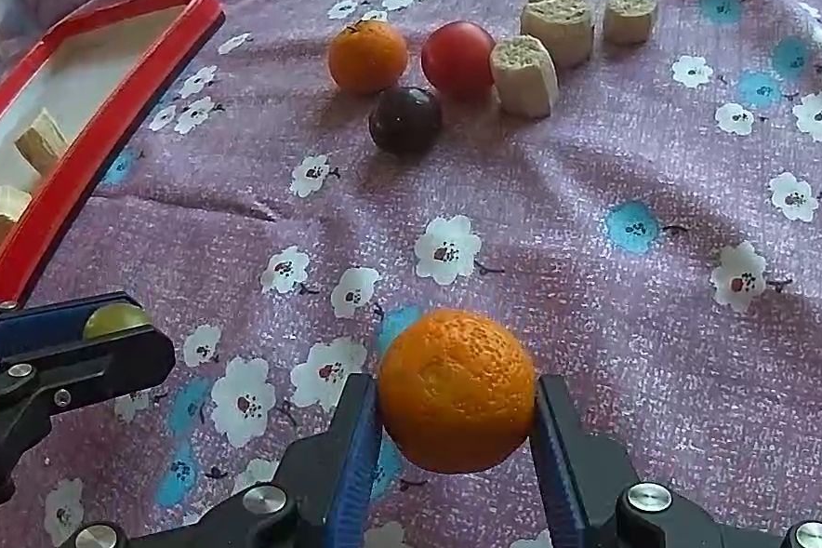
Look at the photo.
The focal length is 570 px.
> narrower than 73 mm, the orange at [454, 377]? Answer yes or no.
yes
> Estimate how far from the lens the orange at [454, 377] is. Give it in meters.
The depth is 0.108 m.
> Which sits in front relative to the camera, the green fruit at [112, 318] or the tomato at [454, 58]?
The green fruit, by the look of it.
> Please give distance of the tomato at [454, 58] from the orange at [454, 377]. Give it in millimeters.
That's roughly 150 mm.
